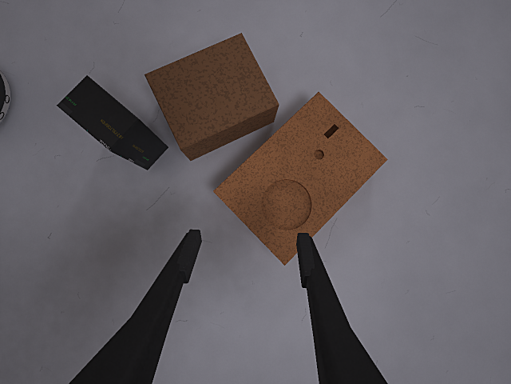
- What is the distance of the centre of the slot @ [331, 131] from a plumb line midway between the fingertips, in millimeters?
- around 106 millimetres
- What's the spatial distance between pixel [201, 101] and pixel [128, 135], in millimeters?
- around 59 millimetres
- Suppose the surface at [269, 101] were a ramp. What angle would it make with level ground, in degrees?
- around 0 deg
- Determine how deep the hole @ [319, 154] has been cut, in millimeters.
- around 4 millimetres
